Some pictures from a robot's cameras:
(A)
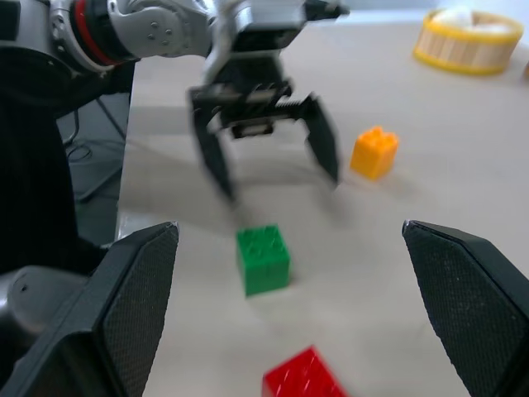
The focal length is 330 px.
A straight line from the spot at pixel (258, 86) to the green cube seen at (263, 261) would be 12 cm long.
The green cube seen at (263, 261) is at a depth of 21 cm.
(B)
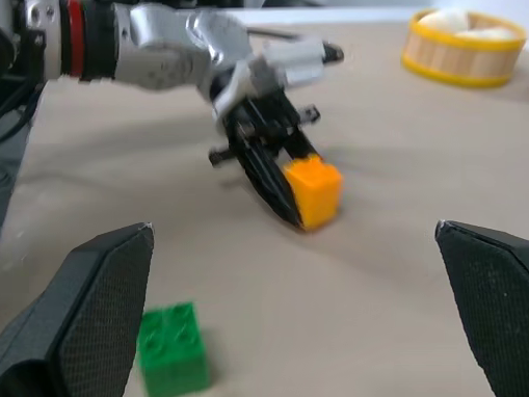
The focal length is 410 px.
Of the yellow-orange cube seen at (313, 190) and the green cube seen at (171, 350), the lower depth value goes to the green cube.
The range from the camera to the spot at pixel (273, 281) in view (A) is 22 cm.
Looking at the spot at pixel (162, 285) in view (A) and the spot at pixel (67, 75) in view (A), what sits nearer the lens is the spot at pixel (162, 285) in view (A).
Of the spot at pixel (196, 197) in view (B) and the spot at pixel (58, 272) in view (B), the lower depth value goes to the spot at pixel (58, 272) in view (B).
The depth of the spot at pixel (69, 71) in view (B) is 29 cm.
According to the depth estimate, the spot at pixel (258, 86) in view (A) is 24 cm from the camera.
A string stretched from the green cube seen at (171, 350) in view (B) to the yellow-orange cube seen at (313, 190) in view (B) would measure 14 cm.
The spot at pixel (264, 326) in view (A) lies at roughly 21 cm from the camera.
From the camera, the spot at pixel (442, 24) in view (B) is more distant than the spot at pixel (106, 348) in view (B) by 53 cm.
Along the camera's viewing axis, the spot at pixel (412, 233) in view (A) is 10 cm out.
